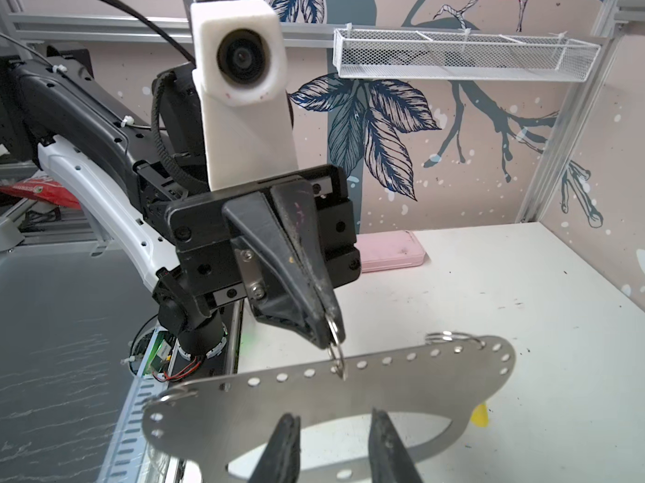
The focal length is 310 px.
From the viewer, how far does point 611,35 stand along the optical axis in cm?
58.2

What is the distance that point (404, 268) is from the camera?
2.042ft

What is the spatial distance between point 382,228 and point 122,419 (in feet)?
2.025

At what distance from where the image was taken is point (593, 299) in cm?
55.5

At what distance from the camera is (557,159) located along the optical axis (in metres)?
0.719

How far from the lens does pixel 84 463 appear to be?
361 millimetres

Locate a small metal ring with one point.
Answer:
(338, 355)

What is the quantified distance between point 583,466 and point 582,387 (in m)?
0.113

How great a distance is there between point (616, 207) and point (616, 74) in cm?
24.6

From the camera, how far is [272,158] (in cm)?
17.4

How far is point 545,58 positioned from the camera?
0.572m

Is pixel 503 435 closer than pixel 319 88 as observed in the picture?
Yes

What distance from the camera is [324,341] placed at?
0.109m

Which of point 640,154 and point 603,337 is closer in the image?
point 603,337

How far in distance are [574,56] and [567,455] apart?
61.9 cm

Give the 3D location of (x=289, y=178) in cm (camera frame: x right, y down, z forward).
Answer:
(-1.7, -3.2, 17.0)

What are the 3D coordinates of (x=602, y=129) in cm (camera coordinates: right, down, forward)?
(58.3, -21.8, 63.0)

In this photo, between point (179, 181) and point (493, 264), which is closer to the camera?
point (179, 181)
